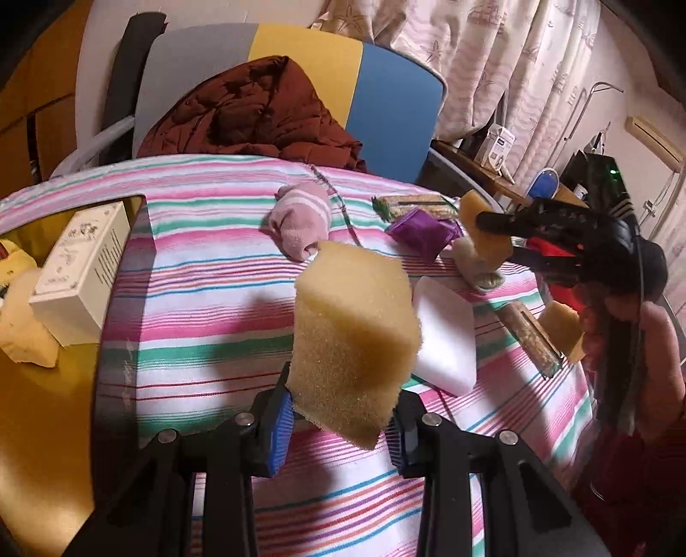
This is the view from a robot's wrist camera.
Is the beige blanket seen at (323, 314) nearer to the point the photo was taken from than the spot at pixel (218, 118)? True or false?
I can't spot any beige blanket.
